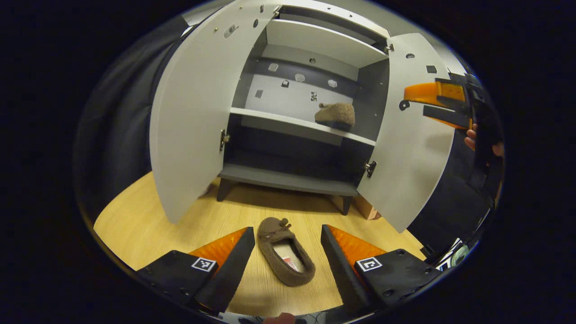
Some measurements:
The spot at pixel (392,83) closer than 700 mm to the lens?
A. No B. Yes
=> B.
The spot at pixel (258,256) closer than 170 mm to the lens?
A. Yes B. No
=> B.
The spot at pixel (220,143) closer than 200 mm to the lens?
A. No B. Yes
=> A.
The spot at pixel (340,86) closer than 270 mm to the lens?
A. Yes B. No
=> B.
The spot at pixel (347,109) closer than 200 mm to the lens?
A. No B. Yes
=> A.
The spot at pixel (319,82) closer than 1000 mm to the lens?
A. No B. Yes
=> B.
